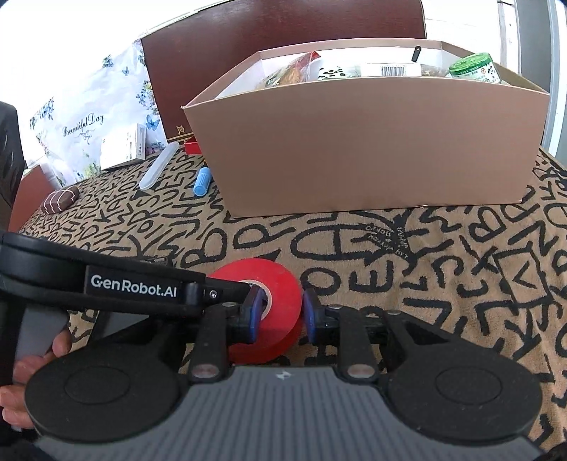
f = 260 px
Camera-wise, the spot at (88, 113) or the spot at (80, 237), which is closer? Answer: spot at (80, 237)
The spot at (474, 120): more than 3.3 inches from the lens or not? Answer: Yes.
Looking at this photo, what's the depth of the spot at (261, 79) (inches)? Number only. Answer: 13.5
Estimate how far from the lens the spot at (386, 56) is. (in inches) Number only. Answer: 12.3
